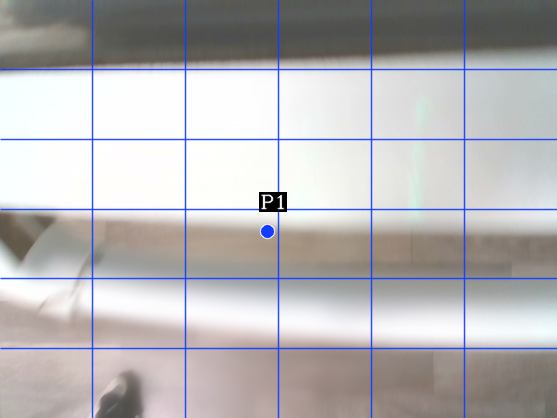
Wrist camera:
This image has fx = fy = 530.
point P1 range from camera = 86.1 centimeters
